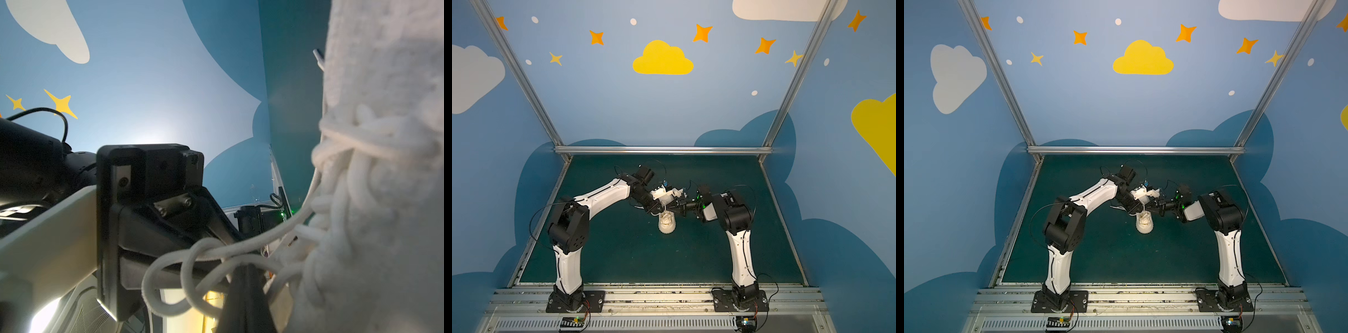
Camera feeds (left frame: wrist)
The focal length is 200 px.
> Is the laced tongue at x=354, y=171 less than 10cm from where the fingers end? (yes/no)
Yes.
